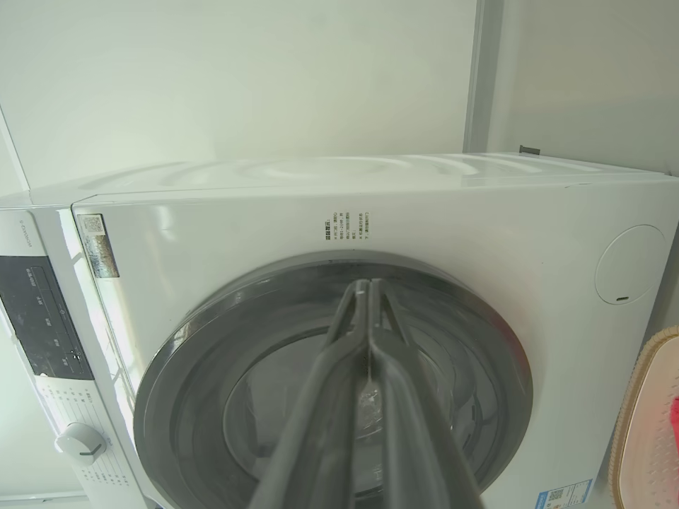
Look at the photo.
Q: How far is the spot at (x=89, y=72) from me, looking through this camera?
A: 40.9 centimetres
B: 89.5 centimetres
A: B: 89.5 centimetres
Q: Please tell me the depth of the spot at (x=47, y=75) as seen from the camera.
A: 51.1 centimetres
B: 89.1 centimetres
A: B: 89.1 centimetres
Q: Could you estimate how far the spot at (x=199, y=421) is from the camera?
A: 61.3 centimetres
B: 43.2 centimetres
A: B: 43.2 centimetres
Q: Say which is nearer to the lens: the spot at (x=443, y=236) or the spot at (x=296, y=123).
A: the spot at (x=443, y=236)
B: the spot at (x=296, y=123)
A: A: the spot at (x=443, y=236)
Q: The spot at (x=61, y=406) — depth?
A: 27.5 centimetres
B: 51.7 centimetres
A: B: 51.7 centimetres
Q: Quick sanity check: the spot at (x=644, y=94) more than 20 centimetres out from the camera?
A: No
B: Yes
A: B: Yes
